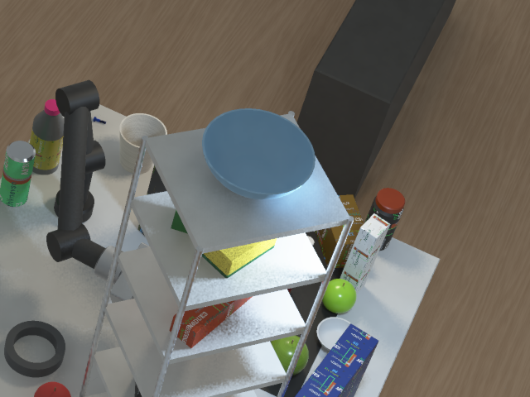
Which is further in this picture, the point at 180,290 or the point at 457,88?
the point at 457,88

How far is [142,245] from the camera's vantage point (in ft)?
9.776

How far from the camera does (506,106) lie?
457.7 cm

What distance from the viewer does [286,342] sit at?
3038 millimetres

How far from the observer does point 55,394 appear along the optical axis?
9.430 feet

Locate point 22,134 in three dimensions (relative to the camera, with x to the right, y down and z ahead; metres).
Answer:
(-0.583, -0.154, 4.135)

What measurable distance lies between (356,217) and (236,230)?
91.3cm

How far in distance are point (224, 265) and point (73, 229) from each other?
1.955 feet

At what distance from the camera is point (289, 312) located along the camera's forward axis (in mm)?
2647

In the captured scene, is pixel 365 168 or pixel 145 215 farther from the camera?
pixel 365 168

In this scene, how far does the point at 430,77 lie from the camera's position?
4.587 metres

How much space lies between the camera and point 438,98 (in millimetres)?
4538

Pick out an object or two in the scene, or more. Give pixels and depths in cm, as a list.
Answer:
- box [364,251]: 313.0 cm
- can [16,173]: 312.1 cm

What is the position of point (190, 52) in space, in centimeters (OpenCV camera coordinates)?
(-19.4, -37.8, 444.8)

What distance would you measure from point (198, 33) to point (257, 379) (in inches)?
76.11

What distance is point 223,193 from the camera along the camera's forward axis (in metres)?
2.419

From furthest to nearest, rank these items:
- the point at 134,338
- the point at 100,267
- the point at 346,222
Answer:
the point at 100,267 → the point at 134,338 → the point at 346,222

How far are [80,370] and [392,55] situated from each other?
4.499 ft
